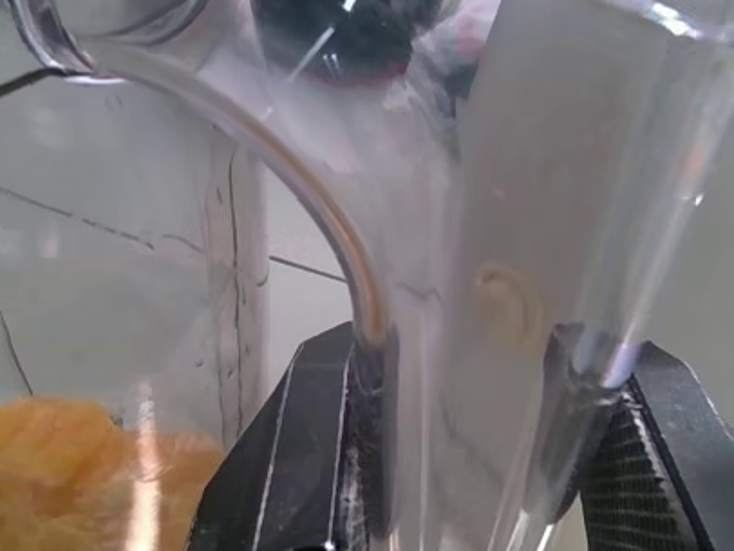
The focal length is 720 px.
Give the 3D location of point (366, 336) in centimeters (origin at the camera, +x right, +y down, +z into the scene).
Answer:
(0.0, 0.7, 7.5)

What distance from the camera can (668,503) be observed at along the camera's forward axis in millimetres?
61

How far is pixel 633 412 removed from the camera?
0.221ft

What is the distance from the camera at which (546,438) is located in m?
0.072

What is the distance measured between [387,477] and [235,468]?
2.1 cm

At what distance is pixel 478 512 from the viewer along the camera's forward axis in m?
0.079

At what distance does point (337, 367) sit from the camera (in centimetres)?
7.3

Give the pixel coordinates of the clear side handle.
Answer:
(494, 214)

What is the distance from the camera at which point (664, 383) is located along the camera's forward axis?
0.071 meters

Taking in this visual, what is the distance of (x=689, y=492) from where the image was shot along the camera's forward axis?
0.062 metres

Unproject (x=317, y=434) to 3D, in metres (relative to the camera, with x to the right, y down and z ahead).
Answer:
(-0.005, 0.015, 0.066)

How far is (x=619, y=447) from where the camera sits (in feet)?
0.226
